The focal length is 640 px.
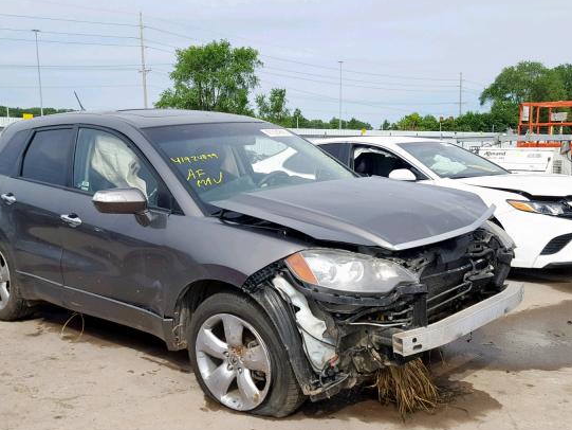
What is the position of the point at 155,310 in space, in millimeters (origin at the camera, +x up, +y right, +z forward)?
(-607, -825, 4032)

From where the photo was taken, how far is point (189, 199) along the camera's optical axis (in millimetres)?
3968

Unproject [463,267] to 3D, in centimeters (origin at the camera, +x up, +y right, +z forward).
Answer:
(-31, 106, 385)

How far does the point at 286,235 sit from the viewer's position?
3518mm

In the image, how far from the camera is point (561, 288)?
666 cm

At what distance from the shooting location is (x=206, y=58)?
68559 millimetres

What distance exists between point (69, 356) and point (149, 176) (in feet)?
5.12

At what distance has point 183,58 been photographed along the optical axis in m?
69.1

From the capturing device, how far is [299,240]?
3.47 meters

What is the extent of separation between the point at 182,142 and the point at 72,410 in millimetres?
1861

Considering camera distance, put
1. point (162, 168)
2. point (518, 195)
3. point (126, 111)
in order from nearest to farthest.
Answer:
point (162, 168) < point (126, 111) < point (518, 195)

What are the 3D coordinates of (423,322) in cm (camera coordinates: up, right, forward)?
(-57, 73, 340)

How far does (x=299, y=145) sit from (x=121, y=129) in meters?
1.47

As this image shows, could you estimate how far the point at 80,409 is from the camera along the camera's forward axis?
378cm

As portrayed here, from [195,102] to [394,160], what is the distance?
62.6 metres

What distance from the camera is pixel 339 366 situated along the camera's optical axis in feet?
11.1

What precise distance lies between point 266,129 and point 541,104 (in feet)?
40.7

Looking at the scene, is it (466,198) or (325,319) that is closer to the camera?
(325,319)

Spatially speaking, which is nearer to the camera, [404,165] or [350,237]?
[350,237]

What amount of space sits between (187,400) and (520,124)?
516 inches

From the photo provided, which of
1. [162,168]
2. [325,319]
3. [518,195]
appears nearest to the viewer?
[325,319]

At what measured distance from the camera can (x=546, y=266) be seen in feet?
21.3

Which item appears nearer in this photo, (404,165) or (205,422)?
(205,422)
